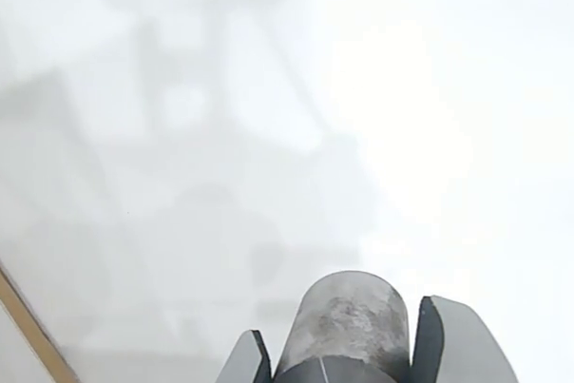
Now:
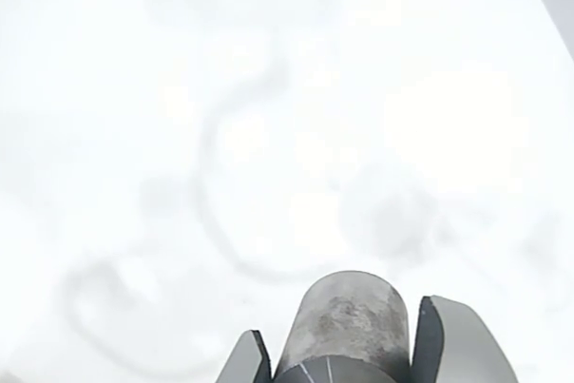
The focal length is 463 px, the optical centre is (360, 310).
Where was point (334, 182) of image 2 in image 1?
[500, 17]
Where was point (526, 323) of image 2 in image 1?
out of view
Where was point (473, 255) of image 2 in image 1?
out of view
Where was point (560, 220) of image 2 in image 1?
out of view
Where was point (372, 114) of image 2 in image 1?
out of view
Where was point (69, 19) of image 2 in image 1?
out of view
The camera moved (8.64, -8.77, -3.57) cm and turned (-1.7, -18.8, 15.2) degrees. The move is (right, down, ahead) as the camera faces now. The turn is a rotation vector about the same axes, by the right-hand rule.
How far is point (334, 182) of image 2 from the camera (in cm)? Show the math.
Match in image 1: (500, 17)
Lens distortion: too large to triangulate
Estimated depth ≈ 18.6 cm
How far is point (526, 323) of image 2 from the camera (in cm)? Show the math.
Match in image 1: out of view, so can't triangulate
Estimated depth ≈ 21.6 cm
